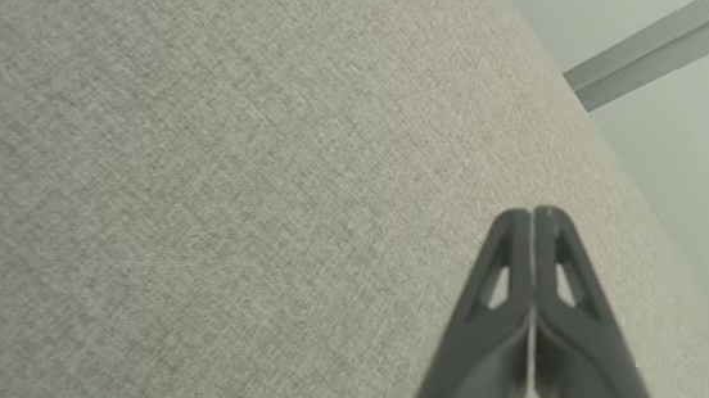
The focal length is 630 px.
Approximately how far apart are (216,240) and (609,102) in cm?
71.3

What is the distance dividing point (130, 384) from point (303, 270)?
0.189ft

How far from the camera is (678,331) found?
38.9 centimetres

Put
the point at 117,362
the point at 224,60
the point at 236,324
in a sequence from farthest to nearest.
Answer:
the point at 224,60
the point at 236,324
the point at 117,362

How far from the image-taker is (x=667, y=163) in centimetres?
79.6

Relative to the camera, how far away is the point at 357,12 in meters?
0.269

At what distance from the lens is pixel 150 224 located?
17.7 cm

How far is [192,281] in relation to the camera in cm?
17.9

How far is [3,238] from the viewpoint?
15.6cm

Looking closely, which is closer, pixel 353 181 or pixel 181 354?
pixel 181 354

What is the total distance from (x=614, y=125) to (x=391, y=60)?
0.622 metres

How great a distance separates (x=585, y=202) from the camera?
1.174ft

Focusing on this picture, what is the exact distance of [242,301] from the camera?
0.185 metres

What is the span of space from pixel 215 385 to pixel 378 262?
70 millimetres

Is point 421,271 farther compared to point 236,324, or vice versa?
point 421,271

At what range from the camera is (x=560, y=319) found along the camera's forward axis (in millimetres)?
76

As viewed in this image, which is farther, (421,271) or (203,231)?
(421,271)

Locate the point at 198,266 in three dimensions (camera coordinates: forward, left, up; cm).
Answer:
(18.1, 4.0, -1.8)

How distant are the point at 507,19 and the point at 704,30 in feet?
1.435

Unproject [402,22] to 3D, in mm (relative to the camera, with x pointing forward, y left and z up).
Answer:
(291, -23, 82)

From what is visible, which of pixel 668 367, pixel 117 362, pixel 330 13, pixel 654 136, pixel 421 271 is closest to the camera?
pixel 117 362

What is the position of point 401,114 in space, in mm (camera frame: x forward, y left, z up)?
(260, -20, 35)

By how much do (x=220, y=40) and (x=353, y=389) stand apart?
0.118 meters
